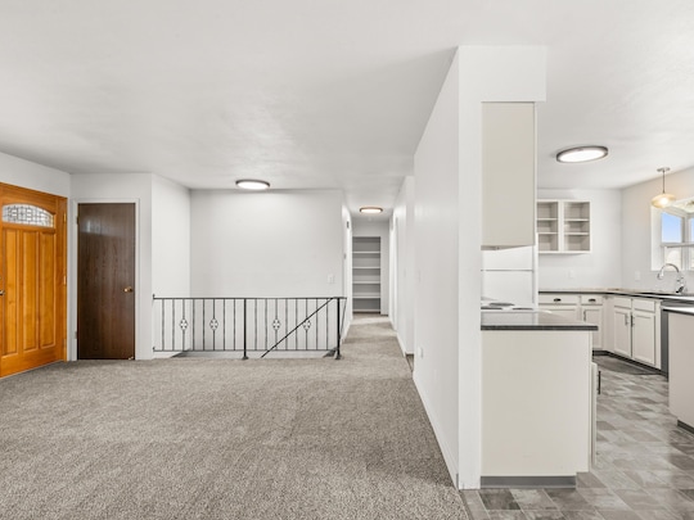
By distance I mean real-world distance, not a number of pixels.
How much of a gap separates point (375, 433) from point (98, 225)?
4882 millimetres

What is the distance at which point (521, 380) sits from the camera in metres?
2.34

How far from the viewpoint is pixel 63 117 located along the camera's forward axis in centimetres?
371

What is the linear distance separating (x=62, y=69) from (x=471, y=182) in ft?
8.86

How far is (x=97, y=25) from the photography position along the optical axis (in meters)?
2.29

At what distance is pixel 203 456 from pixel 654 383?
4.64 meters

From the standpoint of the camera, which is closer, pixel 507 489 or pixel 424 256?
pixel 507 489

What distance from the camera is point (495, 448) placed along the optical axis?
7.69ft

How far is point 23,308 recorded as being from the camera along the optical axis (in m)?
5.18

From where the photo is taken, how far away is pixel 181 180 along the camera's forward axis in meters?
6.32

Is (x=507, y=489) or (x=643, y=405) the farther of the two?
(x=643, y=405)

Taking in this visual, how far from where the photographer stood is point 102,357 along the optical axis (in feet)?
19.4

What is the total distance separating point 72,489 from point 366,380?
2856mm

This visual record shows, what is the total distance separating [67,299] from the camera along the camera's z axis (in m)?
5.86

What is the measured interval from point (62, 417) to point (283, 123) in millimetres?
3113

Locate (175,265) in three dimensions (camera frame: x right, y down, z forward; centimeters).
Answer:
(-262, 8, 661)

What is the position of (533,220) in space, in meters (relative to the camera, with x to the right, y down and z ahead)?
(1.08, -0.23, 2.37)

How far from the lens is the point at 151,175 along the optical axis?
585 cm

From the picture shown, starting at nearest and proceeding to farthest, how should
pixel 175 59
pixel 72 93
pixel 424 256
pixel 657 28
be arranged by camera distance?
pixel 657 28 < pixel 175 59 < pixel 72 93 < pixel 424 256

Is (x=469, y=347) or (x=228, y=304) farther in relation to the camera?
(x=228, y=304)

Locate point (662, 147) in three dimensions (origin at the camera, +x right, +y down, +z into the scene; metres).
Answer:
(3.30, -1.18, 4.25)

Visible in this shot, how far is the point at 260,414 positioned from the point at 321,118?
260 centimetres

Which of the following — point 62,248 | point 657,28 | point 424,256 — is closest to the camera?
point 657,28
